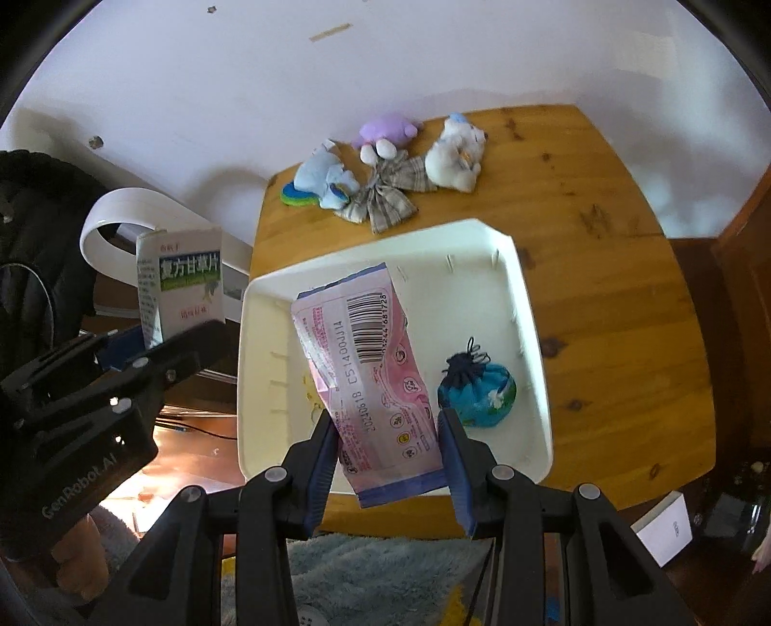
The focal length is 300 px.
Please check if the pink packet at (352, 322)'s width goes beyond 0.02 m. Answer yes or no.
Yes.
From the camera's point of view, is the blue drawstring pouch at (477, 387) or the pink packet at (352, 322) farther away?
The blue drawstring pouch.
